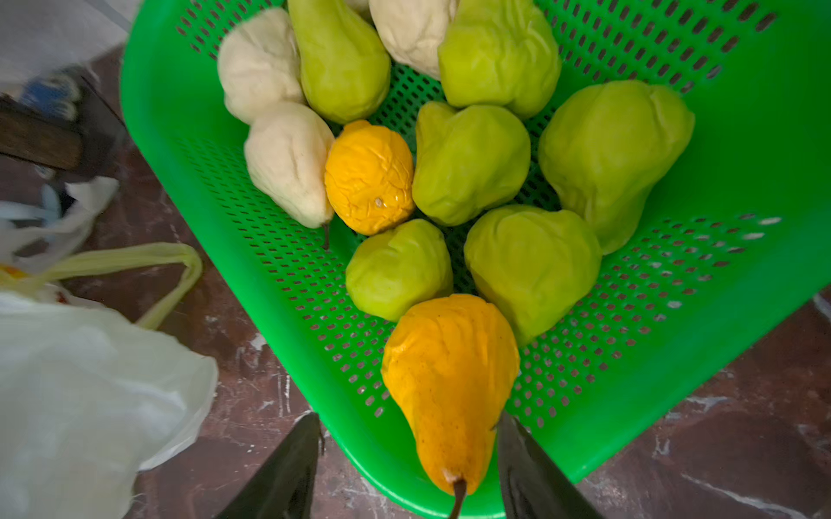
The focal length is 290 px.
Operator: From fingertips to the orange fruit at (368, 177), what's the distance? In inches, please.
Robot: 5.3in
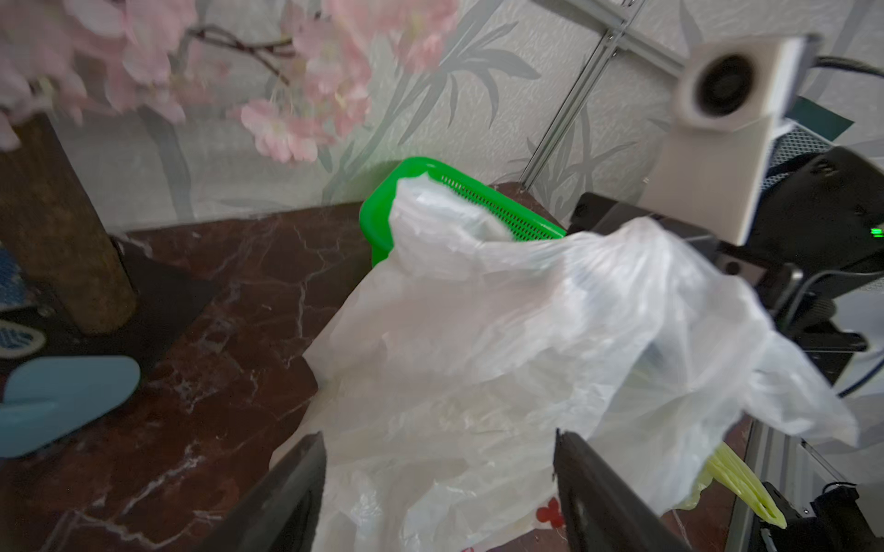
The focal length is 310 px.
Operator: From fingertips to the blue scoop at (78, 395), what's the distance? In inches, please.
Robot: 14.1in
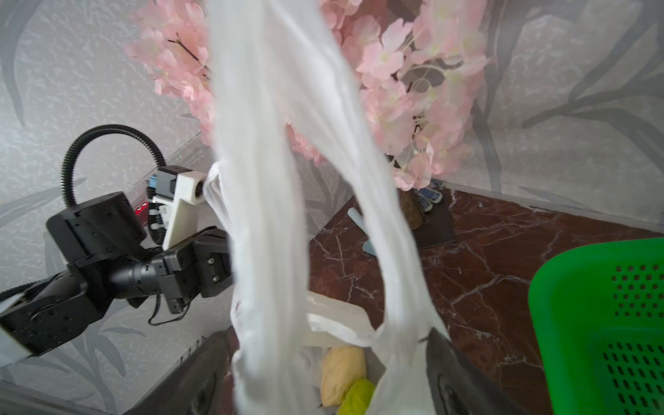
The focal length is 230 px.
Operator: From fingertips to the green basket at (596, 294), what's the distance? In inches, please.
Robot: 12.5in
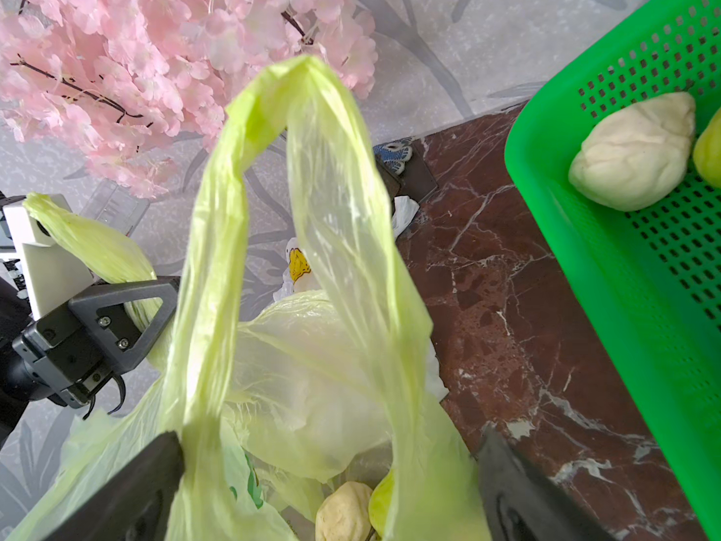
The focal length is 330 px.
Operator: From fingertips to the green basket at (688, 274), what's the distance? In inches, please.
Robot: 11.7in
